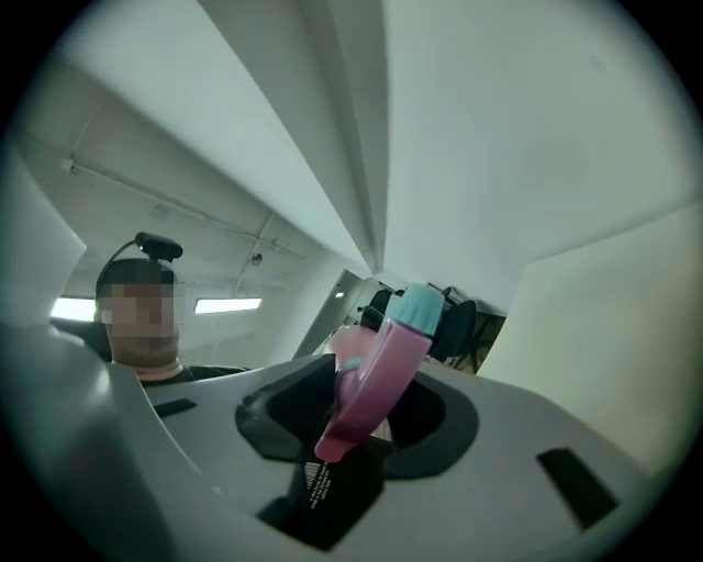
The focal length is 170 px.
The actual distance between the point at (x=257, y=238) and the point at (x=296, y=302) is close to 1.80 meters.
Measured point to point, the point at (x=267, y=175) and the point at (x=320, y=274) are 2.98 meters apart.
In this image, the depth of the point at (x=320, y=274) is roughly 3.55 meters.
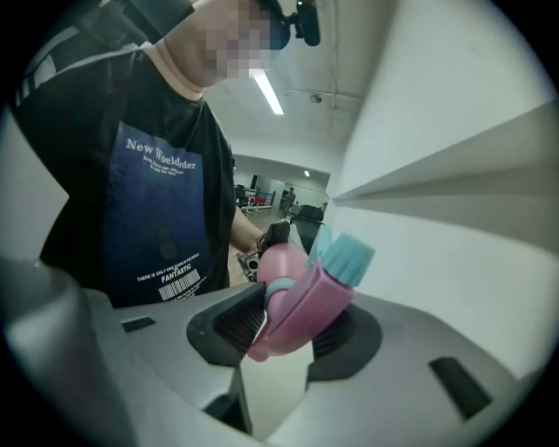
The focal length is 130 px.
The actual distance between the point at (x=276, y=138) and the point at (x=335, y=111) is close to 1.70 meters.
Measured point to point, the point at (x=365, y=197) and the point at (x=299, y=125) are 2.98 meters apart.
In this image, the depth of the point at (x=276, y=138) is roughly 3.23 meters.
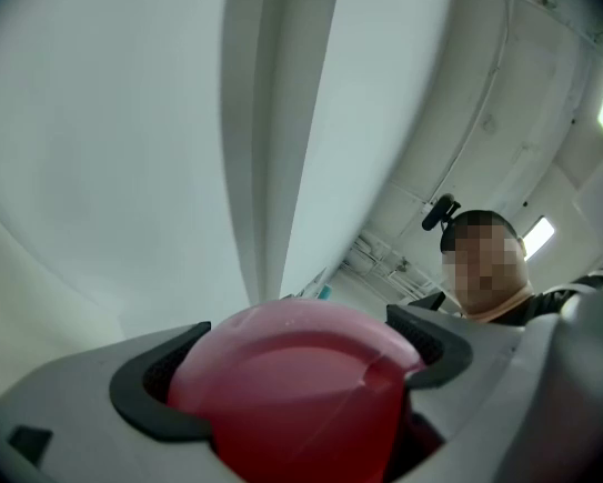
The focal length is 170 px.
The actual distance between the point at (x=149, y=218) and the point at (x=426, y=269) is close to 2.87 meters.
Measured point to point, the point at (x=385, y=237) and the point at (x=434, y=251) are 0.72 meters apart.
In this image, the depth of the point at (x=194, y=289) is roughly 0.65 meters.
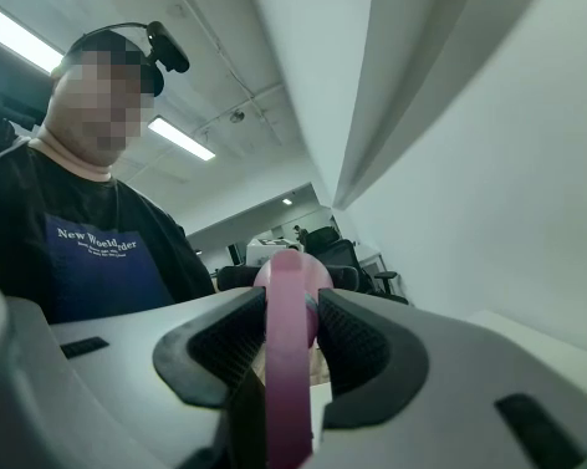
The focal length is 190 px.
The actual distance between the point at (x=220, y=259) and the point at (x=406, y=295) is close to 4.31 meters.
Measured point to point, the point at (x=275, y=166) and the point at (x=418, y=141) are 3.27 meters apart.
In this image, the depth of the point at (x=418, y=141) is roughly 0.48 meters.
